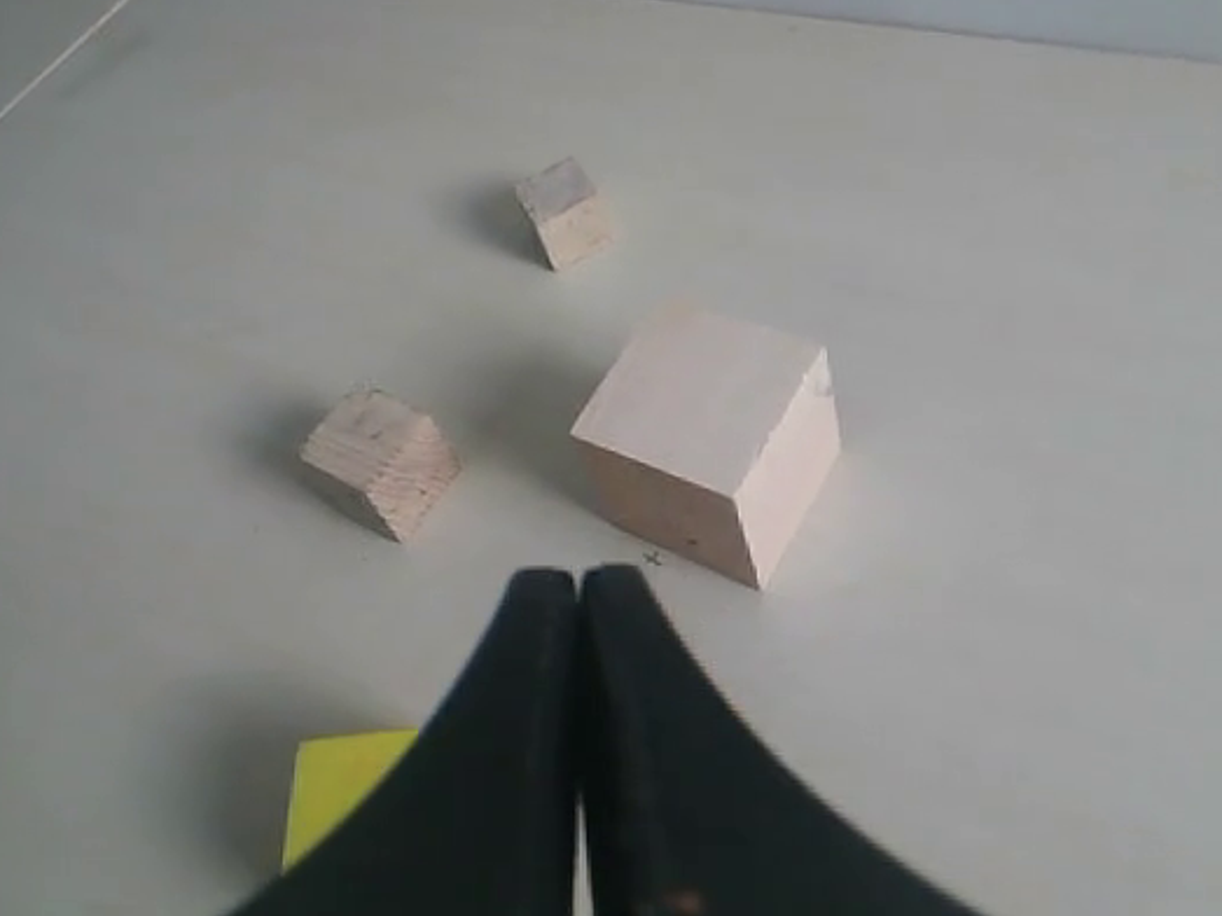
Query: If a gripper can open just wide enough to grasp the tiny pale wooden cube located at column 564, row 209, can it open wide enough to grasp the grained light-wood cube located at column 704, row 435?
Result: no
Query: Placing ten identical items end to end, which would make the longer row: ten of the grained light-wood cube located at column 704, row 435 or the tiny pale wooden cube located at column 564, row 209?
Result: the grained light-wood cube
